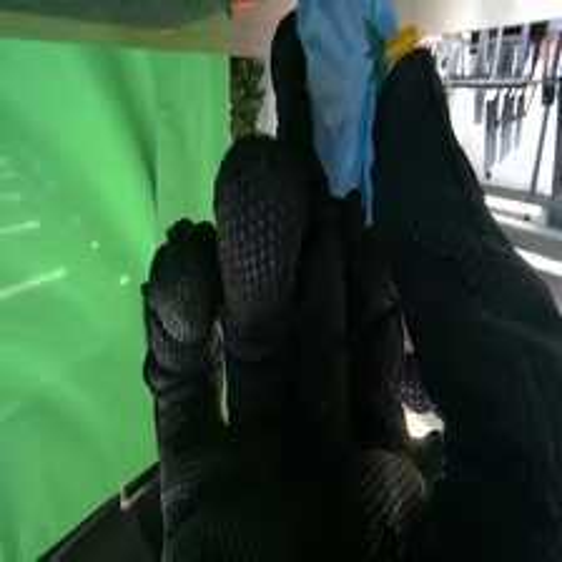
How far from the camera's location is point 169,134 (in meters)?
1.18

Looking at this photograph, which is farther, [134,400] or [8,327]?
[134,400]

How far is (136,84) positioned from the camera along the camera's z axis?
1.08 m

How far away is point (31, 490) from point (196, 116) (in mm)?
1039

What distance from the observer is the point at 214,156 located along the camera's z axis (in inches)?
53.49

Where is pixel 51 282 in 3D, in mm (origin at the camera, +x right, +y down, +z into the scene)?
(-838, 6, 1013)

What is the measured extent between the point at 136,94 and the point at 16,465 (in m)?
0.87

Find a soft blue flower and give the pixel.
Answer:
(337,94)

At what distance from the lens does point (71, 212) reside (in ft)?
3.36

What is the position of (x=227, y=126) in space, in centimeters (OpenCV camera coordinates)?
(-28.0, -42.5, 140.0)

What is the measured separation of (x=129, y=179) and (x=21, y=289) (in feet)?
1.33

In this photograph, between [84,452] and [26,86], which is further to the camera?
[84,452]

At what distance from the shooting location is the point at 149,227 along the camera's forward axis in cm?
119.8

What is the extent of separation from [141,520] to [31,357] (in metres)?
1.64

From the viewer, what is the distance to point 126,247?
116.1 centimetres

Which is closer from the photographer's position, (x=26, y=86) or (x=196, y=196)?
(x=26, y=86)

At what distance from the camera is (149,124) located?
1.13 meters

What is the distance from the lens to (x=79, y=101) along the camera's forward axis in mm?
987
